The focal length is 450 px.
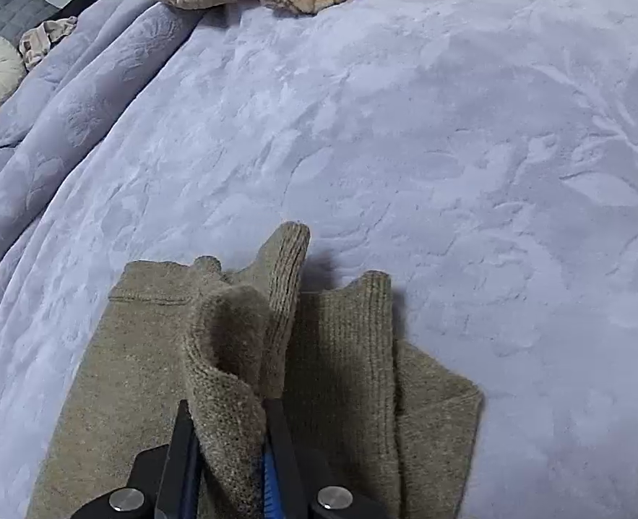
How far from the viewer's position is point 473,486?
13.5cm

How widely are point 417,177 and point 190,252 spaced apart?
153mm

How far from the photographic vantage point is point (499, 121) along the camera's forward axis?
186 mm

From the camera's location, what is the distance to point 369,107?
23.1 centimetres

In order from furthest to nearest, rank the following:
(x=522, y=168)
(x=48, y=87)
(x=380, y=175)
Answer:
(x=48, y=87), (x=380, y=175), (x=522, y=168)

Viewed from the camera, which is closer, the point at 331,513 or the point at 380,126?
the point at 331,513

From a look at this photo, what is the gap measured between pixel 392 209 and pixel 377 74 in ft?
0.289

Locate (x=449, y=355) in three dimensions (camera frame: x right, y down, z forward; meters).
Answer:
(0.051, 0.035, 0.163)

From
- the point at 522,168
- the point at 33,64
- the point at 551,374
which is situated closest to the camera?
the point at 551,374

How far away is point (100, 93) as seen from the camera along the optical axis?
49.1cm

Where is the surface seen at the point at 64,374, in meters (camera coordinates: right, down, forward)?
(-0.204, 0.093, 0.309)

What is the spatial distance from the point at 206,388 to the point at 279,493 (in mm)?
37

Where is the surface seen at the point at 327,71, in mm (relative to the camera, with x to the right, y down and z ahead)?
(10, -120, 267)

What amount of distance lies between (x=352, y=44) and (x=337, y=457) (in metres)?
0.240

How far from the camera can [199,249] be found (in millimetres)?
273

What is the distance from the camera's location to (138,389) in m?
0.203

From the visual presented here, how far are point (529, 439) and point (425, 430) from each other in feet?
0.127

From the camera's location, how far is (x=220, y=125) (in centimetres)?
33.2

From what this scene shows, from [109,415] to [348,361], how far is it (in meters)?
0.130

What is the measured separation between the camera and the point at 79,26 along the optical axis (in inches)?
41.33

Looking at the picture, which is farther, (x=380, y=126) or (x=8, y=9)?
(x=8, y=9)

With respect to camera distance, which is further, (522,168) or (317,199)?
(317,199)

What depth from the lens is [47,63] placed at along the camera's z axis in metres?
0.983
